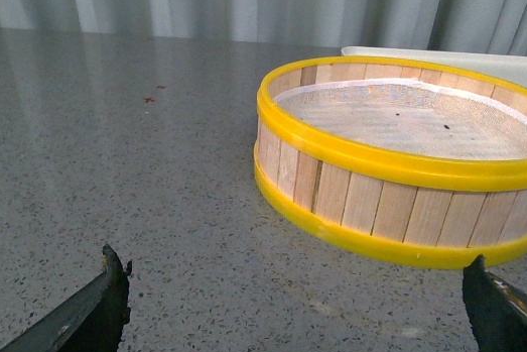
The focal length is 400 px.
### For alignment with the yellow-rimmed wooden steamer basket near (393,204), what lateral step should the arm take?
Roughly 6.3 cm right for the yellow-rimmed wooden steamer basket near (393,204).

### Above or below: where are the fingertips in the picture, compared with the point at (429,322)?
The fingertips appear above the point at (429,322) in the picture.

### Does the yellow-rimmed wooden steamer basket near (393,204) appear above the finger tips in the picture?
Yes.

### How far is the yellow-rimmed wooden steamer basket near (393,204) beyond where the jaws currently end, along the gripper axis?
It's 10.2 cm.

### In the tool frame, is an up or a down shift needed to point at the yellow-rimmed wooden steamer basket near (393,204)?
In the gripper's own frame, pointing straight at the yellow-rimmed wooden steamer basket near (393,204) requires the gripper to move down.

